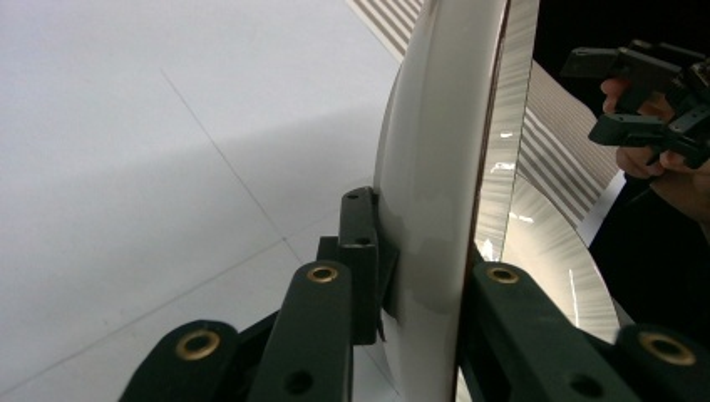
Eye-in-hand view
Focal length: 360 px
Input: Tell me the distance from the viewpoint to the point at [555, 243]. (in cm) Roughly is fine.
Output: Approx. 27 centimetres.
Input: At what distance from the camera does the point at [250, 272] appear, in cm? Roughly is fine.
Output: Approx. 19 centimetres.
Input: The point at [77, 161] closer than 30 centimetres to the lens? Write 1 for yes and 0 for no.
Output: 1
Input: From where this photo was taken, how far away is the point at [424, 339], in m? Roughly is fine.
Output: Approx. 0.08 metres.
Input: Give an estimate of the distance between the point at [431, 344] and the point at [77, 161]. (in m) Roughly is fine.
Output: Approx. 0.19 metres.
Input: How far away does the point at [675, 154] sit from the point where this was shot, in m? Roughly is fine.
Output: Approx. 0.28 metres.
